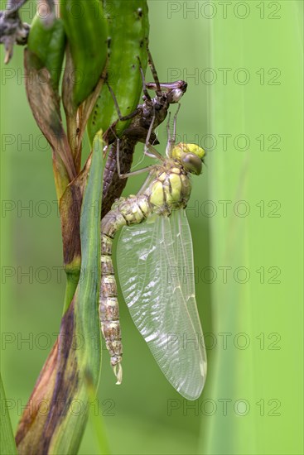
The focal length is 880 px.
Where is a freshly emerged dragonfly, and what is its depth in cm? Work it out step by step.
Position in the image: (156, 269)
Opposite edges: (174, 122), (184, 395)
Apparent size = sqrt((184 - 174)**2 + (395 - 122)**2) = 273 px
True size ~ 6.8 cm
Distance = focal length * true size / apparent size = 880 * 6.8 / 273 = 21.9 cm
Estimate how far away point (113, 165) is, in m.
0.175
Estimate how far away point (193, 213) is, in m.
0.287
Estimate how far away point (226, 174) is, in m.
0.174
